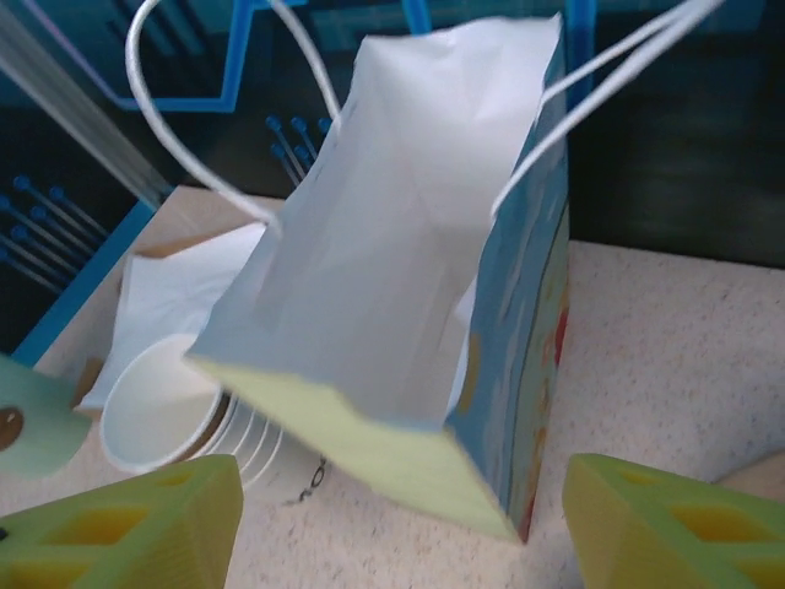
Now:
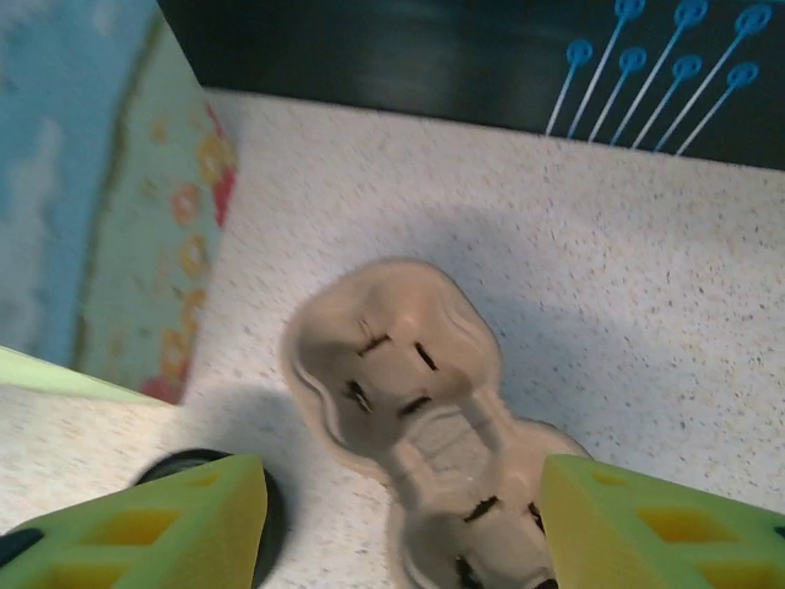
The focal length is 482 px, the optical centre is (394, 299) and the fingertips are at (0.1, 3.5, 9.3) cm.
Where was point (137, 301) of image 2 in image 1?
[524, 446]
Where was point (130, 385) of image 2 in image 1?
[516, 525]
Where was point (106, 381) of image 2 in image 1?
[510, 520]
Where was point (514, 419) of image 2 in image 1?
out of view
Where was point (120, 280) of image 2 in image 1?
[521, 430]
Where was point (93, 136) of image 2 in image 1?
[531, 305]
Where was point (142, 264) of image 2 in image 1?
[527, 410]
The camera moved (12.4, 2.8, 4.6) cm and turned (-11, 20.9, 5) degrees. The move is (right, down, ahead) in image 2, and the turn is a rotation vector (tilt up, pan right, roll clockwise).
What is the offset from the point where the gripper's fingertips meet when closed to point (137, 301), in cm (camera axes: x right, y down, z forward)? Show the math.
Match in image 1: (524, 446)
Lens distortion: small
With the camera's turn undone = (524, 446) rotated by (11, -20.9, -5) degrees = (351, 342)
Shift in x = 351 - 137 = 214 px
Pixels from centre = 351 - 394 = -43 px
Depth = (focal length * move right - pixels from centre * move ahead) / shift = (482 * 12.4 - (-43) * 4.6) / 214 = (5976.8 - (-197.8)) / 214 = 6174.6 / 214 = 28.9 cm
Right of the camera = (x - centre x) * depth / focal length = (137 - 394) * 28.9 / 482 = -15.4 cm
Down from the camera = (y - centre y) * depth / focal length = (301 - 299) * 28.9 / 482 = 0.1 cm
From the fingertips = (right, down, depth) - fingertips = (-15.4, 0.1, 28.9) - (0.1, 3.5, 9.3) = (-15.5, -3.4, 19.6) cm
Would closing now pinch that exact spot? no
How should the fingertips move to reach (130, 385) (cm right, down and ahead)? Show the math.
Match in image 1: (516, 525)
Lens distortion: small
With the camera's turn undone = (516, 525) rotated by (11, -20.9, -5) degrees = (349, 412)
Shift in x = 349 - 130 = 219 px
Pixels from centre = 349 - 394 = -45 px
Depth = (focal length * move right - pixels from centre * move ahead) / shift = (482 * 12.4 - (-45) * 4.6) / 219 = (5976.8 - (-207)) / 219 = 6183.8 / 219 = 28.2 cm
Right of the camera ~ -15.6 cm
Down from the camera ~ 5.1 cm
From the fingertips = (right, down, depth) - fingertips = (-15.6, 5.1, 28.2) - (0.1, 3.5, 9.3) = (-15.7, 1.6, 18.9) cm
Would closing now pinch that exact spot? no
